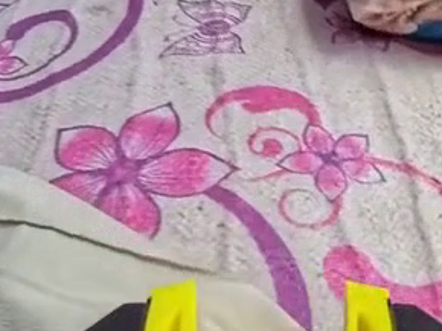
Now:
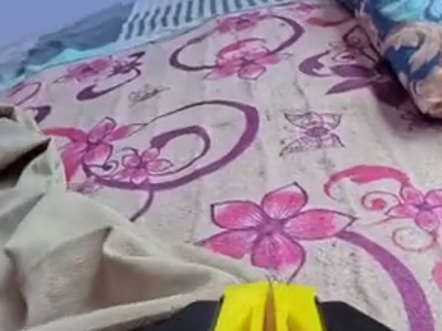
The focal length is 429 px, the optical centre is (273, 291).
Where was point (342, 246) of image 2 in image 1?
[210, 210]
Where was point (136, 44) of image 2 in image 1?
out of view
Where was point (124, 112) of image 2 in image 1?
out of view
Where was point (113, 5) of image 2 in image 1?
out of view
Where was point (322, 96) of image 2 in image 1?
out of view
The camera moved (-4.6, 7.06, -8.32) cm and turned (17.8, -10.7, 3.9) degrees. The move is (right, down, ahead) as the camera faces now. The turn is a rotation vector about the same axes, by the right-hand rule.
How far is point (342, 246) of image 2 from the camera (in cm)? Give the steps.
Match in image 1: (210, 210)
Lens distortion: small
Without the rotation = (210, 210) rotated by (-17.8, 10.7, -3.9) degrees = (291, 347)
Shift in y = 347 - 246 = 101 px
Pixels from centre = 347 - 291 = 56 px
Depth = (focal length * move down - pixels from centre * move ahead) / shift = (429 * 7.06 - 56 * (-8.32)) / 101 = (3028.74 - (-465.92)) / 101 = 3494.66 / 101 = 34.6 cm
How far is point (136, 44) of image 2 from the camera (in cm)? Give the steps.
Match in image 1: out of view, so can't triangulate
Estimated depth ~ 86.0 cm
